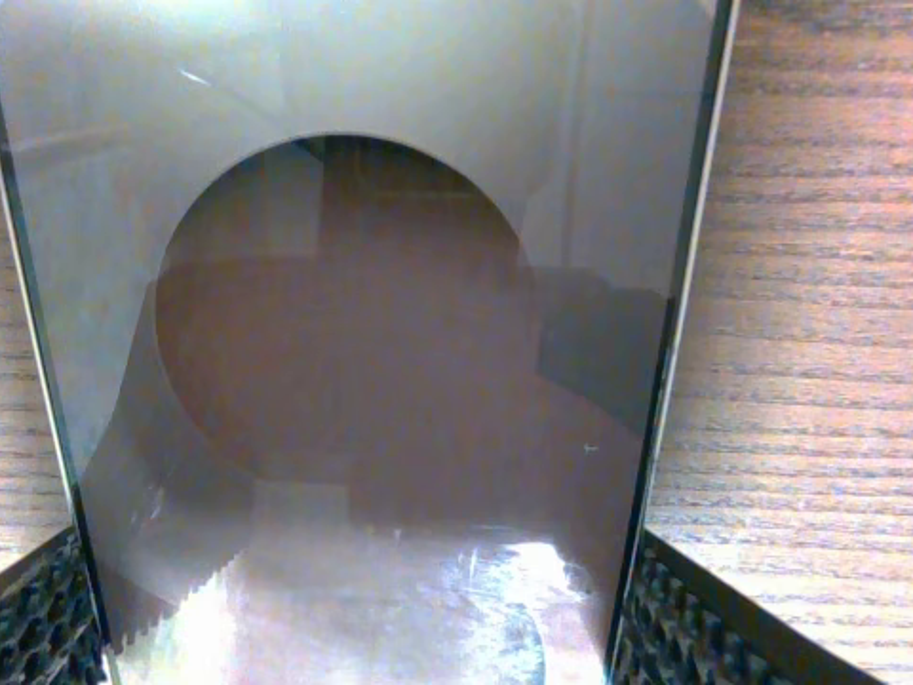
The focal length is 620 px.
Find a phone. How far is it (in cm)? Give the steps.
Pixel: (356, 196)
Edge pixels: (35, 342), (676, 342)
Size in the image = 676 - 35 = 641 px
Actual size ≈ 8.2 cm
Depth = focal length × actual size / size in the image = 620 × 8.2 / 641 = 7.9 cm
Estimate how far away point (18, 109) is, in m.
0.068
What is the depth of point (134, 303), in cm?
7.7
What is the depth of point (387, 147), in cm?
7.0
